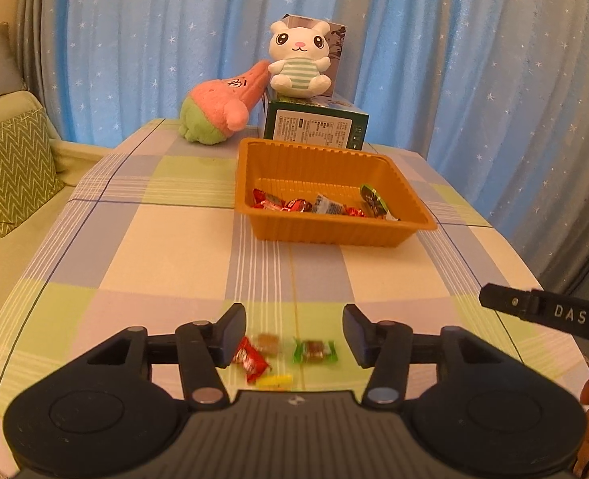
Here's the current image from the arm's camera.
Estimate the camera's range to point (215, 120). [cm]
56.4 centimeters

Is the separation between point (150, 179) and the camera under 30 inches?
yep

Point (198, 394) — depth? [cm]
6.0 centimeters

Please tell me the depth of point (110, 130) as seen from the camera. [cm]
103.6 centimeters

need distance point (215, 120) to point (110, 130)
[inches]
31.9 inches

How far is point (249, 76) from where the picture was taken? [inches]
24.1 inches

